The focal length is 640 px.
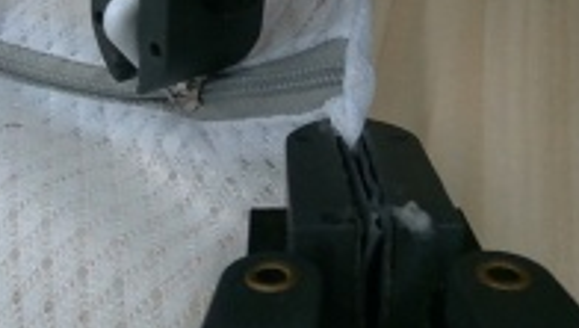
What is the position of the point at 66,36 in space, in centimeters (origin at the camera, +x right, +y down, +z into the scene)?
(-5.2, -3.0, 14.7)

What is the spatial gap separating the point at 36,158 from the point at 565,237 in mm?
102

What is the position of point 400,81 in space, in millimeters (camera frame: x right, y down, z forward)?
(22, -17, 129)

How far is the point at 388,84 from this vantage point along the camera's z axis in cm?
12.7

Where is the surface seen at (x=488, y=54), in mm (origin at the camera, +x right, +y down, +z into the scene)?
(41, -23, 130)

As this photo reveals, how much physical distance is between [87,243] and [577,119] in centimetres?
9.2

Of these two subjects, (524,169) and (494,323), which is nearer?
(494,323)

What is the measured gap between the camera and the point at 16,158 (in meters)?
0.130

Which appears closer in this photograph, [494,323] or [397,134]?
[494,323]

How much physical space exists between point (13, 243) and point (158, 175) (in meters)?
0.033

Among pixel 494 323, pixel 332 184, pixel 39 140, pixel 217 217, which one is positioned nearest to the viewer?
pixel 494 323

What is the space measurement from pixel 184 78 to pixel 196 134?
0.034 ft

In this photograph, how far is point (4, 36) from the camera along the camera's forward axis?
150 millimetres

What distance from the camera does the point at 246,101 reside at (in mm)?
119

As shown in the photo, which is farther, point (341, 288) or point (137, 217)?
point (137, 217)

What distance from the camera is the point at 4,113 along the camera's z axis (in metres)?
0.138

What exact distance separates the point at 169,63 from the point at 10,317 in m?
0.049

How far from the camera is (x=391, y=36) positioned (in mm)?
134

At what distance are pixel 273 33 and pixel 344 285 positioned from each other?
6.7 centimetres

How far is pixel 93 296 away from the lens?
0.102m

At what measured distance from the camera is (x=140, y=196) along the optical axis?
11.0 cm

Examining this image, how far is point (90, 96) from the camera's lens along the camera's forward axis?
13.8 centimetres

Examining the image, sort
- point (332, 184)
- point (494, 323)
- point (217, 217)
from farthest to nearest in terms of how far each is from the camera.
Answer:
point (217, 217)
point (332, 184)
point (494, 323)
